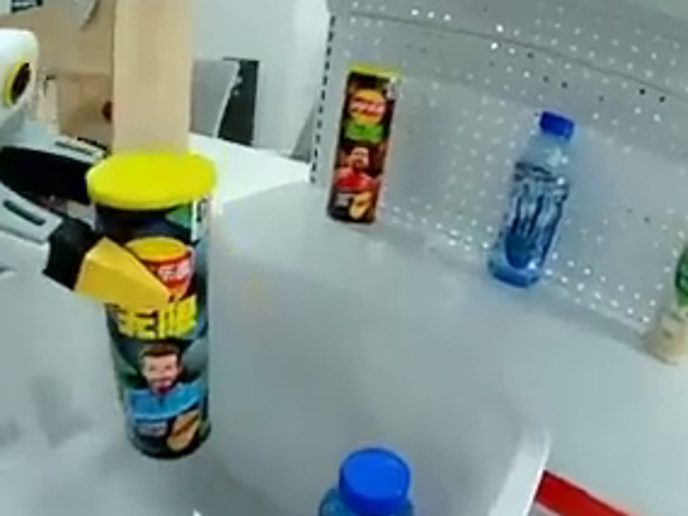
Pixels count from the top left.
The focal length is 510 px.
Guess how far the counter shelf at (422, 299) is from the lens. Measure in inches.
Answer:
Depth: 21.2 in.
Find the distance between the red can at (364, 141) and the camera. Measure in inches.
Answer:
Depth: 25.0 in.
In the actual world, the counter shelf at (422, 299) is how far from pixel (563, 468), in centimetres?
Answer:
They're about 24.3 cm apart.
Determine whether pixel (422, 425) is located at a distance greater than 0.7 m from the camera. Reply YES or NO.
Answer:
NO
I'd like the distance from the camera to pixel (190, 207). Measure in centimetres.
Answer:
Somewhere near 25.3 cm.
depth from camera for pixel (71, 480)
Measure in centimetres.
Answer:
It's about 43.0 cm away.
